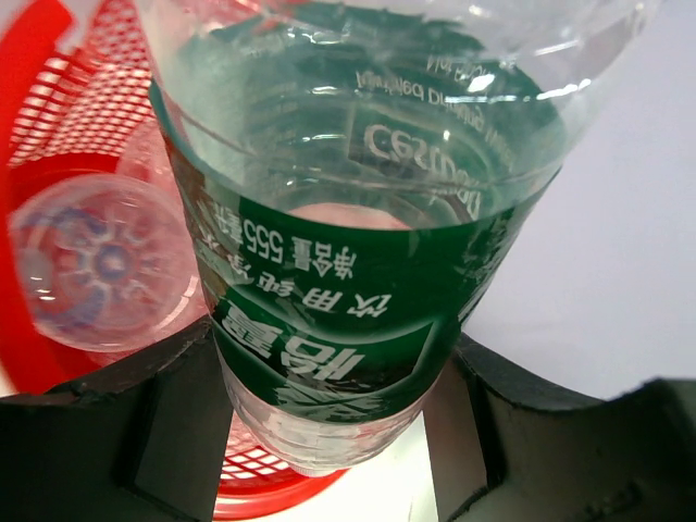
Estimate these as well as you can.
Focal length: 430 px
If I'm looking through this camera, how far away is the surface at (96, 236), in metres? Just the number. 0.158
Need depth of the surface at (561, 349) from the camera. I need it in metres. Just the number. 0.724
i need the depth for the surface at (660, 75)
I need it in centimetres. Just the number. 56.9
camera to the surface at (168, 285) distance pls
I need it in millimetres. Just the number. 175
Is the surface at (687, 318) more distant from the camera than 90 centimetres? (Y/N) N.
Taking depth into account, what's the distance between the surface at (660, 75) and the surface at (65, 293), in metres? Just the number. 0.720
